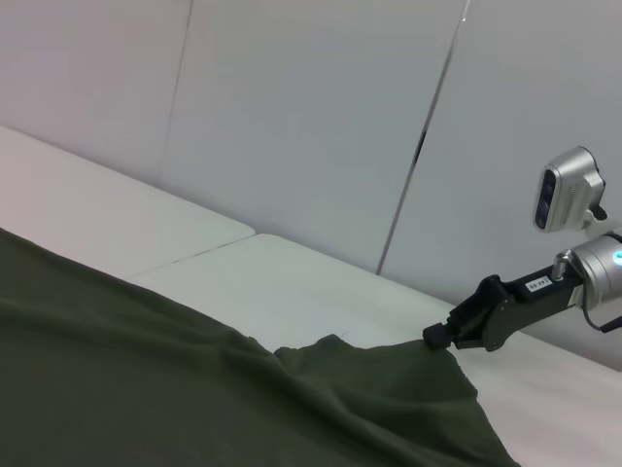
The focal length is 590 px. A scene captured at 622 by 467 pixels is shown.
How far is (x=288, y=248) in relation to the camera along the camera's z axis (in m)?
0.833

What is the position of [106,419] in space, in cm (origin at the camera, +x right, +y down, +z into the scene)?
(-12.7, 11.7, 38.3)

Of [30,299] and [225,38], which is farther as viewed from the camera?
[225,38]

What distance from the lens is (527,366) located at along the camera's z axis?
65.7cm

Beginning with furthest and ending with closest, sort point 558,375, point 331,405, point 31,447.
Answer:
1. point 558,375
2. point 331,405
3. point 31,447

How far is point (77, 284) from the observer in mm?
546

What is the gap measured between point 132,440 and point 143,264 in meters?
0.294

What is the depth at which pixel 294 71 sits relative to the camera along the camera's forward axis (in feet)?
2.738

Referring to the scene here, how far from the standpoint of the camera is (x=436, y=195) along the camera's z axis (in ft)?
2.603

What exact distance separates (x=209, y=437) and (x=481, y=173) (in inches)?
20.51

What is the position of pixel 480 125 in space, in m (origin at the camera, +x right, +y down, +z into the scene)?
(0.224, -0.142, 0.758)

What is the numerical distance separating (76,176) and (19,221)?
0.226 m

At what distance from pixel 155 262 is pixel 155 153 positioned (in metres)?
0.337

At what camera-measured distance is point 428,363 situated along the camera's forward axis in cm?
53.4

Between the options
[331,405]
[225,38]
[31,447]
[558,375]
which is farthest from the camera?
[225,38]

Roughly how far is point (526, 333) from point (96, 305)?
540mm

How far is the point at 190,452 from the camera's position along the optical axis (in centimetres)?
37.5

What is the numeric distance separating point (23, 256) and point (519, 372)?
0.517 m

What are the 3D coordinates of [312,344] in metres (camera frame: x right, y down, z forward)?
(0.008, 0.103, 0.567)

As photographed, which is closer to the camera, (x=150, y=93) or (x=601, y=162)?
(x=601, y=162)

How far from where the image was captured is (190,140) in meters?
0.914

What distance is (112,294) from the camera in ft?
1.780
